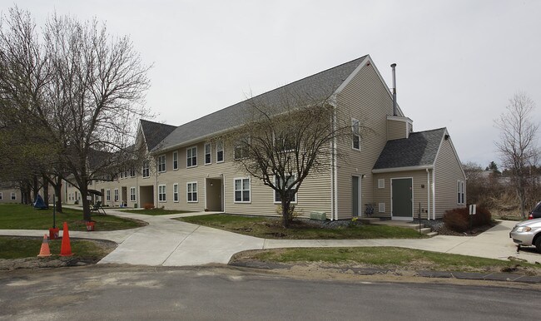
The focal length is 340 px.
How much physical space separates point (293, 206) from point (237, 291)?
32.1ft

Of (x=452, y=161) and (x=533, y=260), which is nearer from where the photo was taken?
(x=533, y=260)

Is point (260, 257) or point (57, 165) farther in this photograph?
point (57, 165)

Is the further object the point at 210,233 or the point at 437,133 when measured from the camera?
the point at 437,133

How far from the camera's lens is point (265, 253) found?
1030 centimetres

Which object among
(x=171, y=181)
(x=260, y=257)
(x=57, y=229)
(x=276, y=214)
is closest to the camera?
(x=260, y=257)

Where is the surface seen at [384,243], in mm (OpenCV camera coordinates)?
(4155, 3007, 12500)

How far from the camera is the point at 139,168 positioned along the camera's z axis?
18.5m

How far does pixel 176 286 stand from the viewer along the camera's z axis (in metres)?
6.81

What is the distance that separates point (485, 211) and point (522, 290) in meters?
14.2

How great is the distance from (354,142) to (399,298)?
13.0 meters

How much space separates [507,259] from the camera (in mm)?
10047

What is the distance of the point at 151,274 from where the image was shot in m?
7.90

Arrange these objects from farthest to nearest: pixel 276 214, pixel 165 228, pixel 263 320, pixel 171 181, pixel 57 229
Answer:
pixel 171 181 → pixel 276 214 → pixel 165 228 → pixel 57 229 → pixel 263 320

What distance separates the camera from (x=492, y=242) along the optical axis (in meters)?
13.3

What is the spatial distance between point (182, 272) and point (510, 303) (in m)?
6.61

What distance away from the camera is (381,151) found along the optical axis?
20734mm

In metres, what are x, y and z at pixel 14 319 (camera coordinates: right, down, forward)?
(-3.71, 2.31, 4.98)

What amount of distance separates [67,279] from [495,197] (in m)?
37.3

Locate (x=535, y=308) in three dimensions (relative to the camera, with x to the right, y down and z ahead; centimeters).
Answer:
(433, 243, 563)

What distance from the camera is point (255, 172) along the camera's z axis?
1494cm

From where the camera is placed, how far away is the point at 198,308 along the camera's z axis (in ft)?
17.9

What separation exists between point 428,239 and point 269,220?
292 inches
